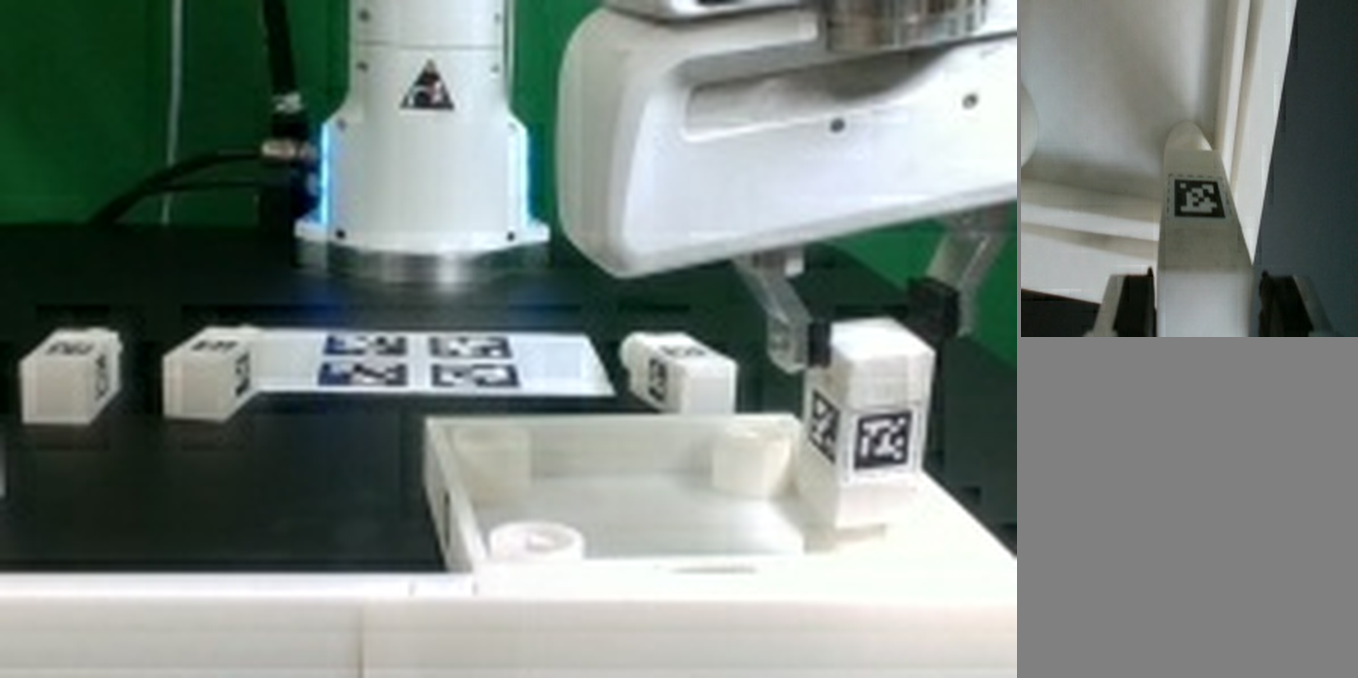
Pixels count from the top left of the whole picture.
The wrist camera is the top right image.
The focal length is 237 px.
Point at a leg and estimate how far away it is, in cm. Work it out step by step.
Location: (1202, 211)
Endpoints: (1161, 230), (1239, 230)
Apparent span = 1239 - 1161 = 78 px
Real span ~ 2.9 cm
Distance = focal length * real span / apparent span = 237 * 2.9 / 78 = 8.8 cm
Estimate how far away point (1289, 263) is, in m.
0.20
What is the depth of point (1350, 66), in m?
0.19
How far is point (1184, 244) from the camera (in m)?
0.08
